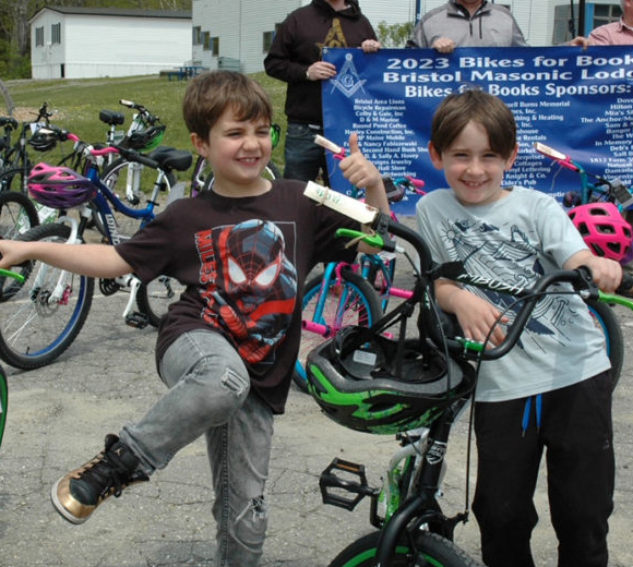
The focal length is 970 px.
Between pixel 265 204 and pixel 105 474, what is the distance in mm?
892

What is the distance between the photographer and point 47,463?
14.4 feet

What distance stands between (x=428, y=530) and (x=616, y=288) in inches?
30.4

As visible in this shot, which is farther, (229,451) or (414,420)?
(229,451)

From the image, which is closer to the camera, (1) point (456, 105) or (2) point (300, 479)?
(1) point (456, 105)

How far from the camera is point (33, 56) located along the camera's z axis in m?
68.6

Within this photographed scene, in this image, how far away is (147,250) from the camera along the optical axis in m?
2.83

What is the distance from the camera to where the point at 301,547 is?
370 cm

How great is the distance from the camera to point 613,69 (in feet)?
23.1

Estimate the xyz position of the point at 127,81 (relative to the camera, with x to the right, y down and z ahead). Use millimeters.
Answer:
(-9400, -10053, 48311)

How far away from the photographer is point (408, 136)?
704cm

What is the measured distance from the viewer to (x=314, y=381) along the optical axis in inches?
91.2

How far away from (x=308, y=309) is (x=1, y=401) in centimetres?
237

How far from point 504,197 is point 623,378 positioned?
3225 mm

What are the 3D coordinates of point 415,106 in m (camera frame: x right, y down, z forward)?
(0.71, -1.28, 6.98)

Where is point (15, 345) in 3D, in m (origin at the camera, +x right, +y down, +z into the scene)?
(-1.74, 0.36, 5.67)

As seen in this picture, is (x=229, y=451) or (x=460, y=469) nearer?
(x=229, y=451)

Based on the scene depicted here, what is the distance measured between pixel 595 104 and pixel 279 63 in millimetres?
2333

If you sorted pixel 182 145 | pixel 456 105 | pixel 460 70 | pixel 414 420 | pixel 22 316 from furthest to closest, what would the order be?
pixel 182 145 → pixel 460 70 → pixel 22 316 → pixel 456 105 → pixel 414 420

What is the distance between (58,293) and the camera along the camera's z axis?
18.7 ft

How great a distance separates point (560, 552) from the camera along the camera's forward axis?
2.82m

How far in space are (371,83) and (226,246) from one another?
4.37 metres

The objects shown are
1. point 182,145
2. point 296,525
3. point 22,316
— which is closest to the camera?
point 296,525
